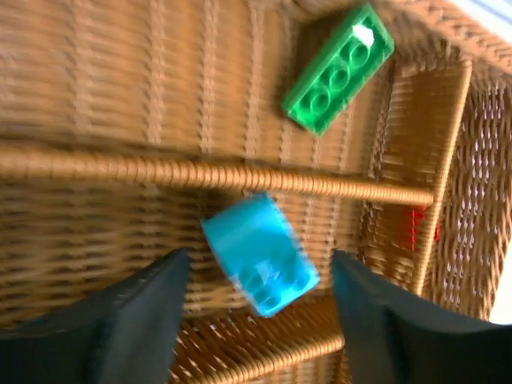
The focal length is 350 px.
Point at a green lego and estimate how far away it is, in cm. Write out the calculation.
Location: (338, 69)
Edge pixels: (295, 121), (381, 20)
Span in the image = sqrt((381 - 295)**2 + (121 - 20)**2) = 133 px
Physical span ~ 6.6 cm
Distance = focal length * physical span / span in the image = 350 * 6.6 / 133 = 17.4 cm
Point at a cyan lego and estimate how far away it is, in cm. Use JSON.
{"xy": [259, 256], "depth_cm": 15.5}
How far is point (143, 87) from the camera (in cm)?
15.0
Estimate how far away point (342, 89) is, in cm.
19.1
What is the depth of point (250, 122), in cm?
18.4
